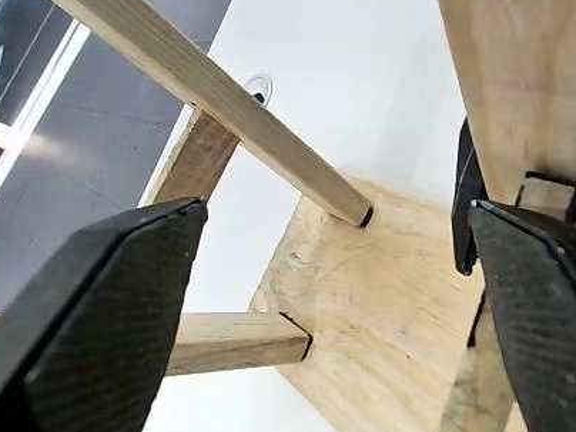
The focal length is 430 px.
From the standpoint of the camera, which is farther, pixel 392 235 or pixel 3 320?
pixel 392 235

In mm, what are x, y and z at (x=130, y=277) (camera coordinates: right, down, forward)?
(-24, 9, 72)

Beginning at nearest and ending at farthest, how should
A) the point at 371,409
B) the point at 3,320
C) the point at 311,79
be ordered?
1. the point at 3,320
2. the point at 371,409
3. the point at 311,79

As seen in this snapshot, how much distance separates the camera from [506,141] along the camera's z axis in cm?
8.9

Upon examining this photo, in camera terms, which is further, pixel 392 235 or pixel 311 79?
pixel 311 79

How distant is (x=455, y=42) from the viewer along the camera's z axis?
76mm

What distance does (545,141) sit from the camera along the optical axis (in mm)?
83

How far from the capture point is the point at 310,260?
0.289 metres

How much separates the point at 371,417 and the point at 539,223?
0.184 m

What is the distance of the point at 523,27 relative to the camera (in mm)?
65

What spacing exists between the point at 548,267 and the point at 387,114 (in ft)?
0.790

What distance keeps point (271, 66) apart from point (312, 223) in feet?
0.676

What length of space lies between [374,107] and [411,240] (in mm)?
111

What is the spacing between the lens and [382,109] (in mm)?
293

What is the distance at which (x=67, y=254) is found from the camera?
2.80 inches

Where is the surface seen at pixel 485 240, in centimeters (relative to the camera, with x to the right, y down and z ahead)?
(4.0, 0.5, 8.3)

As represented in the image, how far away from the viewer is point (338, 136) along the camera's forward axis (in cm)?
31.5

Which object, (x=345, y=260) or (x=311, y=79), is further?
(x=311, y=79)

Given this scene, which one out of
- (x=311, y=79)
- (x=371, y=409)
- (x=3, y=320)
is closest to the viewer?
(x=3, y=320)

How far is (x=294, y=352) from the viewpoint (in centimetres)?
25.9

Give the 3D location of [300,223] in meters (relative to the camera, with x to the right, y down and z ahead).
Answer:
(0.009, 0.005, 0.312)

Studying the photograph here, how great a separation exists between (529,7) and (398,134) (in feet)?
0.707

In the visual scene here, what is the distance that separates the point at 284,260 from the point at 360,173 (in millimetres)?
81
